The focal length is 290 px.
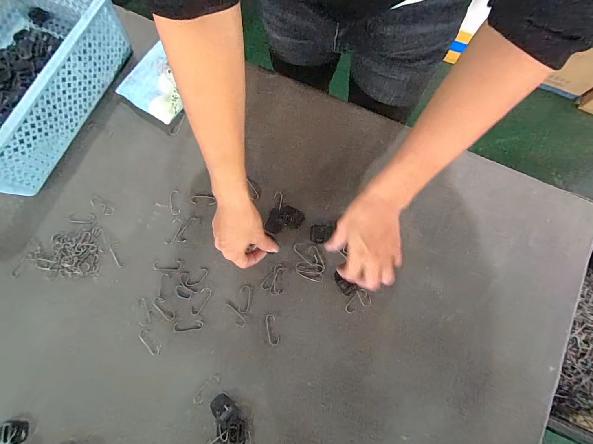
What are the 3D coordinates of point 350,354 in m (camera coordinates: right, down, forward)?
(0.077, 0.192, 0.414)

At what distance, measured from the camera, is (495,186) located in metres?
0.466

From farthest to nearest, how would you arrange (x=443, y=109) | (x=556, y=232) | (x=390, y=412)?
(x=556, y=232), (x=390, y=412), (x=443, y=109)

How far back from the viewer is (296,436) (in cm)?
40.0

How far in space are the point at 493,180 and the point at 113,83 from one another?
679 millimetres

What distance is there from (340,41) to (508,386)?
0.549m

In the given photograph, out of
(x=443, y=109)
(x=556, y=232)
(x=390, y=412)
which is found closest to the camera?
(x=443, y=109)

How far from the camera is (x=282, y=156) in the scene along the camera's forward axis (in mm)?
483

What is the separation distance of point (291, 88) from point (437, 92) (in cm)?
27.1

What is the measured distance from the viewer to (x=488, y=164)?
0.468 meters

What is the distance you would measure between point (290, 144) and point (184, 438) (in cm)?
46.3

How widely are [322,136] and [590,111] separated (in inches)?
52.48

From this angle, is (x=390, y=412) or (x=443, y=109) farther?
(x=390, y=412)

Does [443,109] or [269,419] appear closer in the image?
[443,109]

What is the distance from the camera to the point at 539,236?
450 mm

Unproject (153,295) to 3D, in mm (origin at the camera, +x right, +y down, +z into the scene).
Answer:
(-217, 112, 436)

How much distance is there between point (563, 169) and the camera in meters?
1.223

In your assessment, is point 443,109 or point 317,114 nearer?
point 443,109

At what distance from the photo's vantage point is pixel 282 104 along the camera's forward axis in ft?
1.611

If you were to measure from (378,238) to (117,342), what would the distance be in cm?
39.8

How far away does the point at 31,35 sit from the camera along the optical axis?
53.6 cm

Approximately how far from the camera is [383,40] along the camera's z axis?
0.402 m

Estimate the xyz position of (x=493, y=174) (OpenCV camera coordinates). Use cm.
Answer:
(32.0, -7.8, 46.7)
